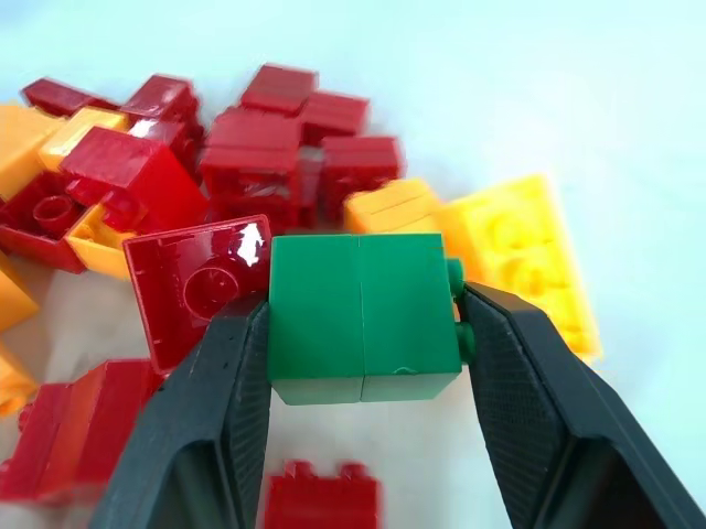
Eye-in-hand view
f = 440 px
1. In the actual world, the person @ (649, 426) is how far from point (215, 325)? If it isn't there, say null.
null
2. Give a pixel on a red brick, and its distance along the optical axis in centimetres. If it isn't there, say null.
(192, 287), 10.3 centimetres
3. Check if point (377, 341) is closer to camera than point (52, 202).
Yes
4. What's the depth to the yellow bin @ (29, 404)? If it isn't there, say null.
null
